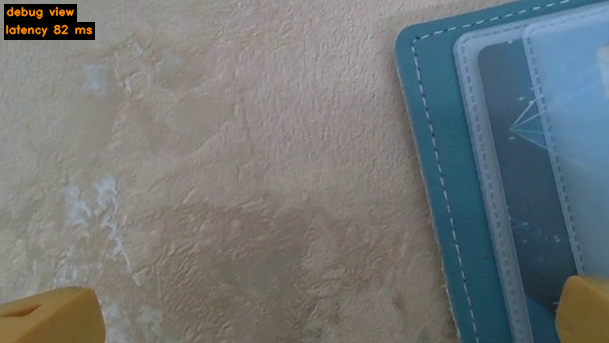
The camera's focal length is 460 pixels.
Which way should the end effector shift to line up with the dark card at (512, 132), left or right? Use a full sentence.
The lateral correction needed for the dark card at (512, 132) is to the right.
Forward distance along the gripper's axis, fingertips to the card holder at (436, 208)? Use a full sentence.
The remaining forward travel before the fingers are even with the card holder at (436, 208) is 1.4cm.
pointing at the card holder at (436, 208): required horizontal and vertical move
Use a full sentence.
In the wrist camera view, aligning the jaws with the card holder at (436, 208) takes a move of 2.4cm right and 1.3cm up.
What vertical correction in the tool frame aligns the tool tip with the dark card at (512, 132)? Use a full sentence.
To line the gripper up with the dark card at (512, 132) in its own frame, it must move 3.0cm up.
